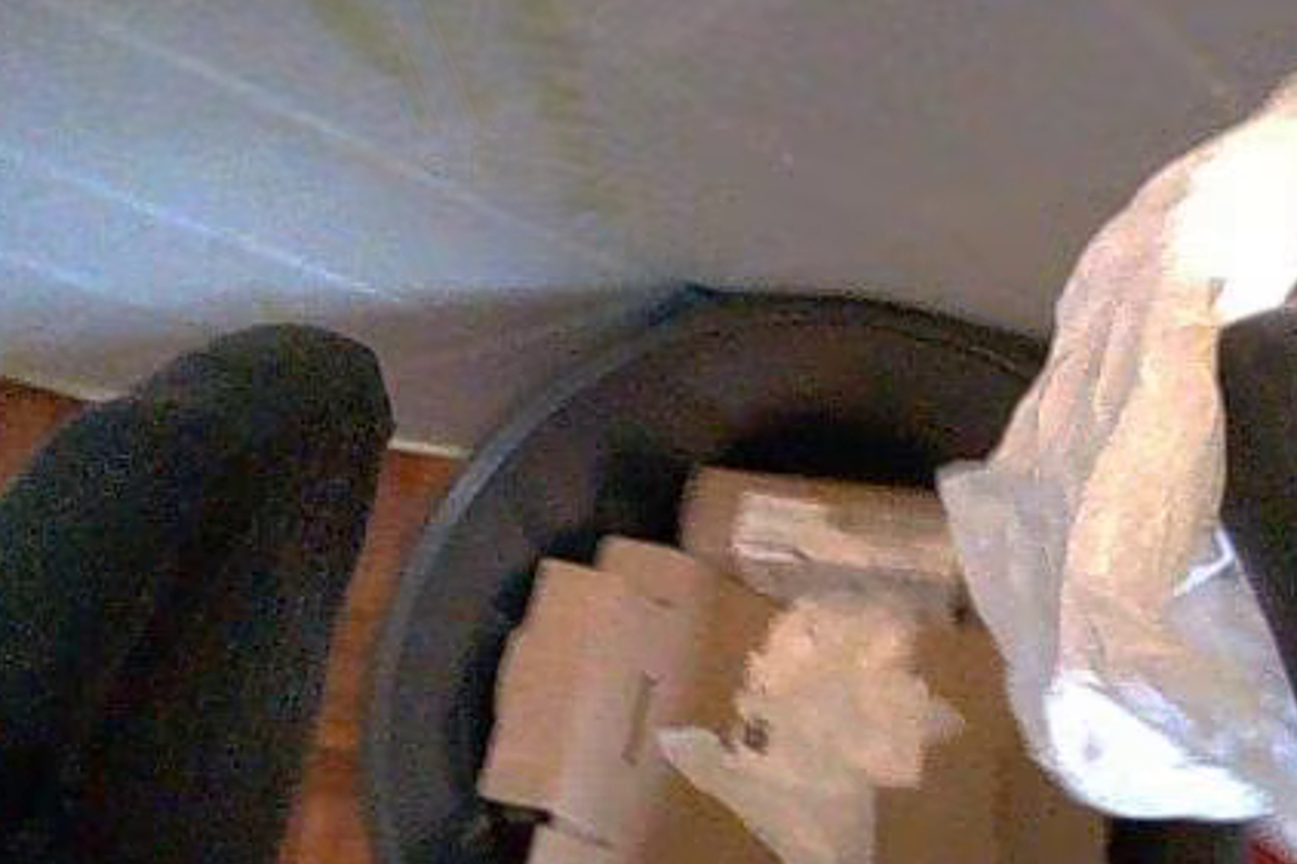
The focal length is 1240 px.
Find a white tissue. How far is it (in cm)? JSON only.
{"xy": [1151, 696], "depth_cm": 10.5}
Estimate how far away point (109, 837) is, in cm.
6.1
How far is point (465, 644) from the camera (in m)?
0.454
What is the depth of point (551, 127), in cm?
32.9
